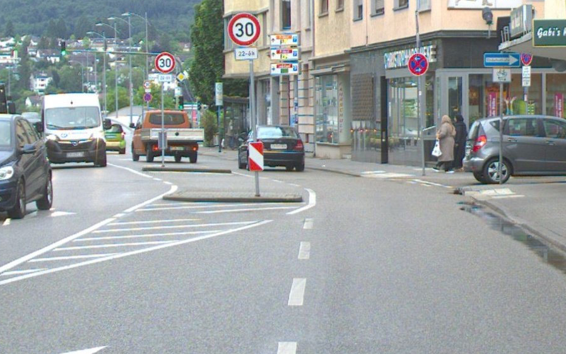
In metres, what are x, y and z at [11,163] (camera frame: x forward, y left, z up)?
(33.32, 4.18, 0.20)

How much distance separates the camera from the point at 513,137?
49604 millimetres

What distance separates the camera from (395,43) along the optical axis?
69.0 meters

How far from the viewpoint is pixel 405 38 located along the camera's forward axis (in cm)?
6870

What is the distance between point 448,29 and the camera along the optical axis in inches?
2412

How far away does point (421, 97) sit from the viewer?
65.9m

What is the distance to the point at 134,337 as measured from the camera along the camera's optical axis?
15.2 meters

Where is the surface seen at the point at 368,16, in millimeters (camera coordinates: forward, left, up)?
(75670, -3008, 5581)

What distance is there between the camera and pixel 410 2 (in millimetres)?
67467

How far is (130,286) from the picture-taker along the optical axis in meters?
19.3

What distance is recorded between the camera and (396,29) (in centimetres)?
6988

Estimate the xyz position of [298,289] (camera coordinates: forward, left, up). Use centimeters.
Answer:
(1940, -14, -100)
